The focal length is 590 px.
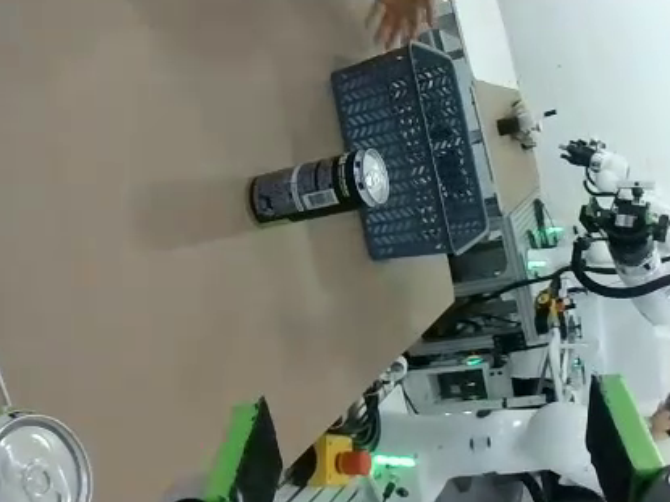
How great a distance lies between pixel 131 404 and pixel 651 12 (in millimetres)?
4126

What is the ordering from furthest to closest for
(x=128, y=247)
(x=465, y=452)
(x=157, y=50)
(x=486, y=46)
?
1. (x=486, y=46)
2. (x=465, y=452)
3. (x=157, y=50)
4. (x=128, y=247)

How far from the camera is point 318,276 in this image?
702 mm

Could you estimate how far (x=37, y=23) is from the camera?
0.387m

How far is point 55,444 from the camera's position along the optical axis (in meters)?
0.215

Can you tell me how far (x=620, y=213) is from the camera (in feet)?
2.969

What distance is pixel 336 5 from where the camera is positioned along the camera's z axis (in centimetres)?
84.6

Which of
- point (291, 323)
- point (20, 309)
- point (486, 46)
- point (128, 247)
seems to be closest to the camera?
point (20, 309)

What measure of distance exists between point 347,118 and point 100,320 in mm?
482

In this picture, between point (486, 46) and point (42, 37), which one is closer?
point (42, 37)

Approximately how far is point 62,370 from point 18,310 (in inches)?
2.09

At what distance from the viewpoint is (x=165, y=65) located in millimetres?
514

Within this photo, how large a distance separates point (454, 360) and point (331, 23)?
2.222m

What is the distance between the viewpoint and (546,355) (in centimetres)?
256.2

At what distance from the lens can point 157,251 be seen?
48.4 centimetres

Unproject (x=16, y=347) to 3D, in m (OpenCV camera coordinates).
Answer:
(-0.214, 0.066, 0.352)

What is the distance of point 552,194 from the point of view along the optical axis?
391.3cm

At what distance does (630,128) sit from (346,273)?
11.722ft

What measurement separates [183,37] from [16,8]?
0.194m

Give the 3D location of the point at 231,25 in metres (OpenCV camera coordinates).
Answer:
(-0.119, -0.246, 0.611)

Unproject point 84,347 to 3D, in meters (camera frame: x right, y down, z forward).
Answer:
(-0.185, 0.072, 0.403)

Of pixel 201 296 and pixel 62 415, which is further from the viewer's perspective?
pixel 201 296

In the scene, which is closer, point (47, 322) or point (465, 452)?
point (47, 322)
